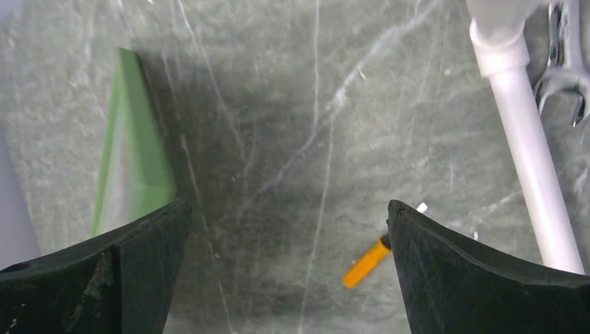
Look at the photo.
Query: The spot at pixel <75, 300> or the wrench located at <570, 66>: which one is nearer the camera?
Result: The spot at pixel <75, 300>
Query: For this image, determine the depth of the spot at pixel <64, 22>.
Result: 20.7 in
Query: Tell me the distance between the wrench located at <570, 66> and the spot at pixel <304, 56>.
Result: 9.0 in
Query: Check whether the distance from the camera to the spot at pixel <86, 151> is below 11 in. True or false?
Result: False
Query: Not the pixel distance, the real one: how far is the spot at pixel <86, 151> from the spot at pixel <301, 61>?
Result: 16.9 in
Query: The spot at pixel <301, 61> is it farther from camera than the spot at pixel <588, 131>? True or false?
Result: True
